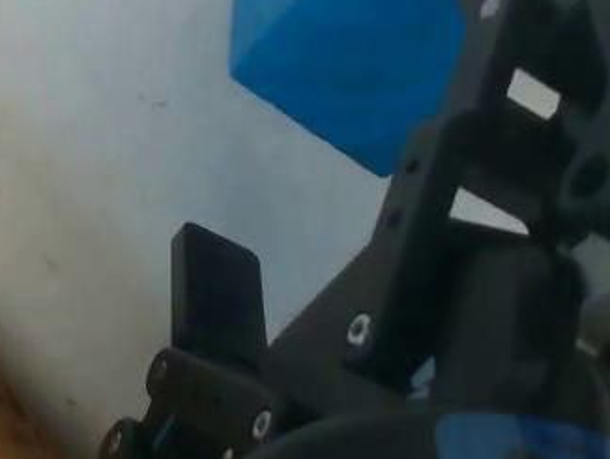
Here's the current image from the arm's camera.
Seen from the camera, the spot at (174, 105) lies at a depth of 12.6 in.
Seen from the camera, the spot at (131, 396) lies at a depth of 15.9 in.
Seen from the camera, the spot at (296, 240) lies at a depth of 14.0 in.
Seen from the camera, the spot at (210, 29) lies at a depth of 11.9 in.
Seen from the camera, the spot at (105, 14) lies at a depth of 11.8 in.
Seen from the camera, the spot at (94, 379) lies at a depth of 15.6 in.
